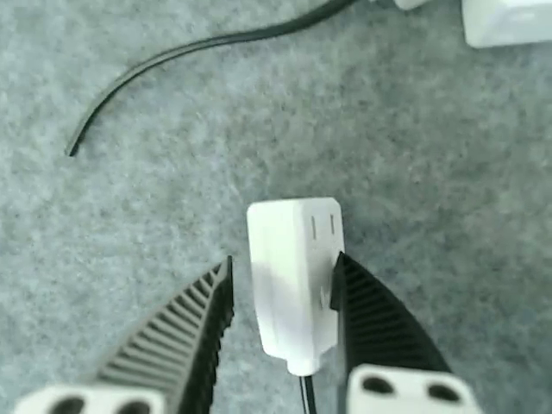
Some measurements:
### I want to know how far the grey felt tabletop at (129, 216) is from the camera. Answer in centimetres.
~15.5 cm

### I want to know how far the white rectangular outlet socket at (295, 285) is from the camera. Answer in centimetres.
~11.8 cm

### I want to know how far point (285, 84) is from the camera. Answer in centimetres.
~14.5 cm

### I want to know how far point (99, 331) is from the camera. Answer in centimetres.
~15.9 cm

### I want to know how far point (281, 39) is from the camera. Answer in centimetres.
~14.5 cm

